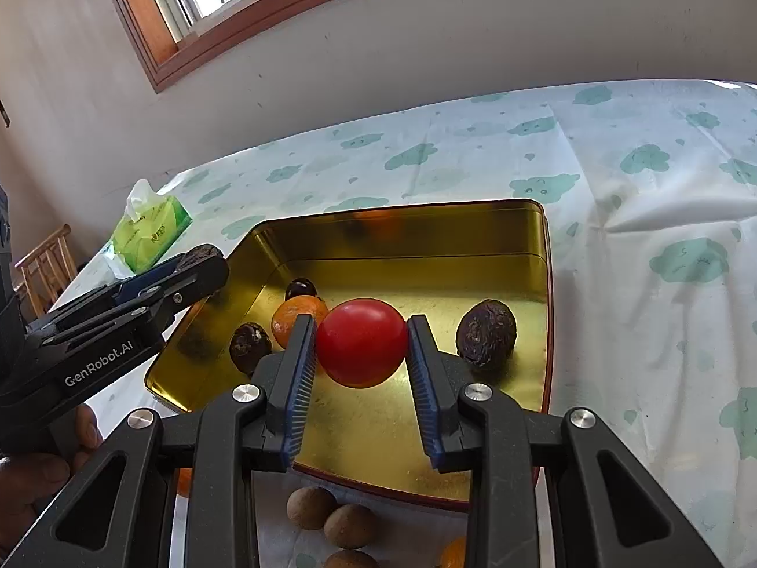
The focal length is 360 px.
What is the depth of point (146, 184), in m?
0.450
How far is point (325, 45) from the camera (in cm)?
62.9
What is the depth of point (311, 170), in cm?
49.5
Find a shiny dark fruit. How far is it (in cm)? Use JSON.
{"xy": [485, 335], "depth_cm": 17.1}
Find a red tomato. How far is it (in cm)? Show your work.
Position in the image: (363, 335)
Edges: (361, 298), (361, 388)
Apparent size = 388 − 298 = 90 px
Real size ≈ 2.9 cm
Distance = focal length × real size / apparent size = 360 × 2.9 / 90 = 11.6 cm
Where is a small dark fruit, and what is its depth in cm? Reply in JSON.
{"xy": [299, 286], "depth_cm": 26.2}
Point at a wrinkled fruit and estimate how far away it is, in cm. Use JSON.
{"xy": [308, 508], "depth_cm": 13.1}
